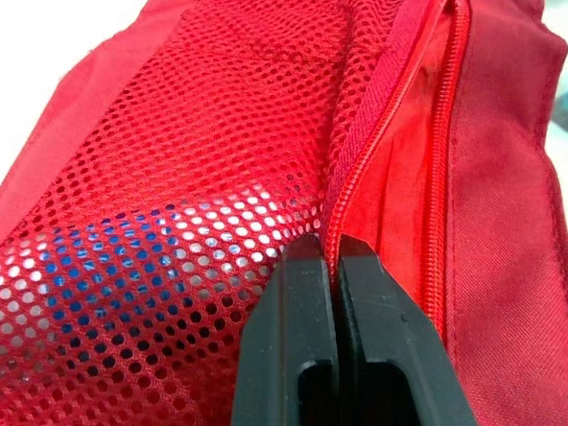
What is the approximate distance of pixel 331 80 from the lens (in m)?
0.126

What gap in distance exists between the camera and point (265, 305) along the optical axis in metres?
0.068

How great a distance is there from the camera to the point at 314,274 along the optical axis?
0.071 meters

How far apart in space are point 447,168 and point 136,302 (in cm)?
9.8

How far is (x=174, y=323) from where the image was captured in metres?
0.087

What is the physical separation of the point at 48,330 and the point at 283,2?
0.464 feet

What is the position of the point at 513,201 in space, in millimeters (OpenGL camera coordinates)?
(70, 4, -114)

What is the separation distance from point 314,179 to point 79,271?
64 mm

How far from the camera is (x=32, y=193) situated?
0.355 feet

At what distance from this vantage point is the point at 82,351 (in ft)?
0.282

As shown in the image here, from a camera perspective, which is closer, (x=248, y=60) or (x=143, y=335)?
(x=143, y=335)

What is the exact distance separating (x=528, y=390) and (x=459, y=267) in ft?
0.103

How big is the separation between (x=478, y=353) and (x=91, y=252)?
0.098 m

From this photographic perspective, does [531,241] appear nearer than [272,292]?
No

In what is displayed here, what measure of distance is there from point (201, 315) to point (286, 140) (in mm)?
55

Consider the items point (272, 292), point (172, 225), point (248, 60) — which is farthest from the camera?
point (248, 60)

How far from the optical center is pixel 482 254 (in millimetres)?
103

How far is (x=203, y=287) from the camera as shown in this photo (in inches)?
3.53

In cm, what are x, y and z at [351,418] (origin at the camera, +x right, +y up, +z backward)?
(1.1, -3.3, -6.1)

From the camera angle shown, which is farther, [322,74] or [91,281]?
[322,74]

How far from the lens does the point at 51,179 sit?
0.110 m

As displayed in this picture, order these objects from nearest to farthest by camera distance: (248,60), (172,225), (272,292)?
1. (272,292)
2. (172,225)
3. (248,60)

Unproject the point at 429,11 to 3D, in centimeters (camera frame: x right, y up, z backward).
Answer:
(4.8, 6.7, -12.3)
